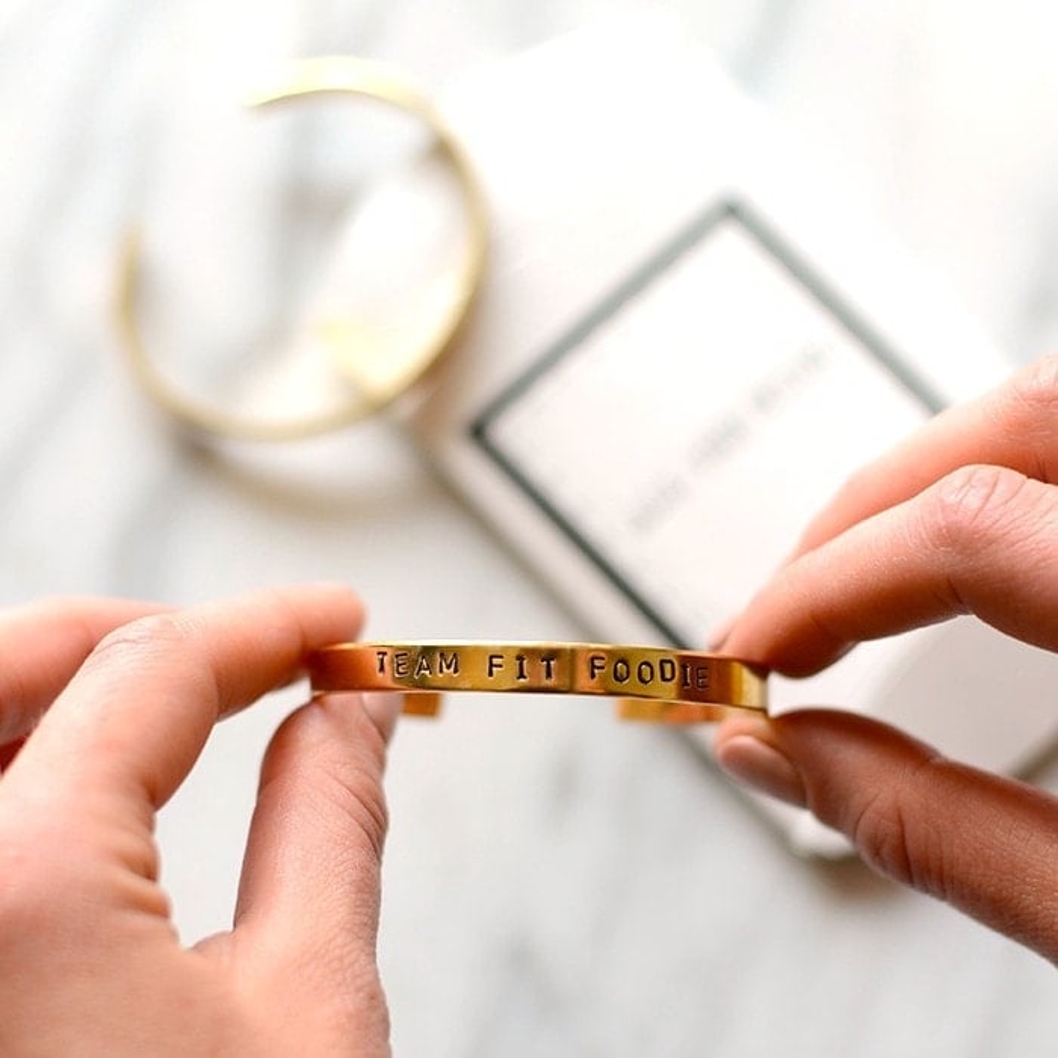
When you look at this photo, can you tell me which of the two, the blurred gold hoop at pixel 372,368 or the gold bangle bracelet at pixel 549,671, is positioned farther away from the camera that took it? the blurred gold hoop
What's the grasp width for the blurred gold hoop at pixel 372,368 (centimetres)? 5.8 cm
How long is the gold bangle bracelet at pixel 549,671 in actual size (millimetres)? 54 mm
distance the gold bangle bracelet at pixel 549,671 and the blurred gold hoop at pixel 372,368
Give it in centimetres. 12.2 cm
